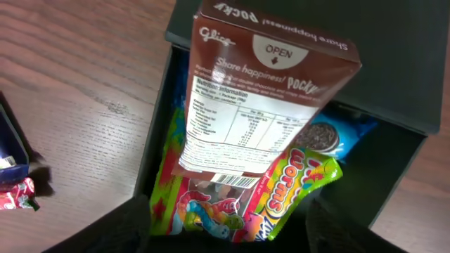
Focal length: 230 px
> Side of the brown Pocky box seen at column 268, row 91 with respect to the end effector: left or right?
right
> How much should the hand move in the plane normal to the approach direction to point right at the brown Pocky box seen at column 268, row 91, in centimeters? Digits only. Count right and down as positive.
[2.1, -3.9]
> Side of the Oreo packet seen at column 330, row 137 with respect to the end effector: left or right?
right
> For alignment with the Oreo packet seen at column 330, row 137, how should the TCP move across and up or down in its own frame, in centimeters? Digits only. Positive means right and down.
[9.0, 2.2]
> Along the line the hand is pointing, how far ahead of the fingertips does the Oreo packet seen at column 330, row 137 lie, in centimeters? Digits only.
10.1
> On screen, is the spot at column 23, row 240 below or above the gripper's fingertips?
below
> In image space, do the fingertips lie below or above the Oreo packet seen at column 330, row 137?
below
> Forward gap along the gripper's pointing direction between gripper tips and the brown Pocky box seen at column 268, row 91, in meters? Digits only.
0.035
